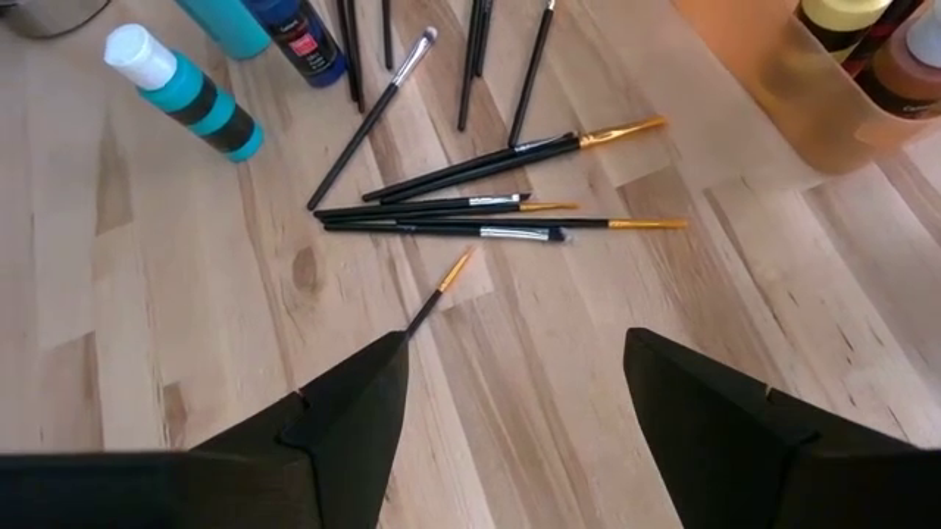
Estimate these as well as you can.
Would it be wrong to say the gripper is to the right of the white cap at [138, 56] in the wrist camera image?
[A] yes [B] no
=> B
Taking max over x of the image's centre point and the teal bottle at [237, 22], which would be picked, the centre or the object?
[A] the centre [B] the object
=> A
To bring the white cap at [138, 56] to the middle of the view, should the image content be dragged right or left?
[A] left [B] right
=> B
